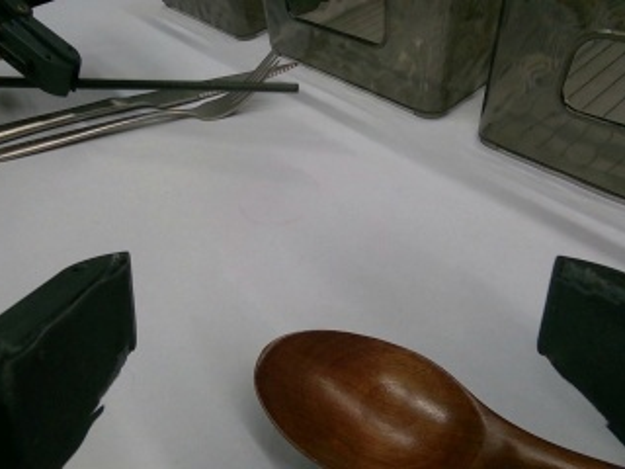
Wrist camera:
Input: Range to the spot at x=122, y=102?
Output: Around 27.6 centimetres
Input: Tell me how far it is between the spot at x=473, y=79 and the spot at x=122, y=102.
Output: Around 21.8 centimetres
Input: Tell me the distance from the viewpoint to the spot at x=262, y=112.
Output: Around 25.5 centimetres
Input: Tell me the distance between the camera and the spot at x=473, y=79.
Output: Around 23.2 centimetres
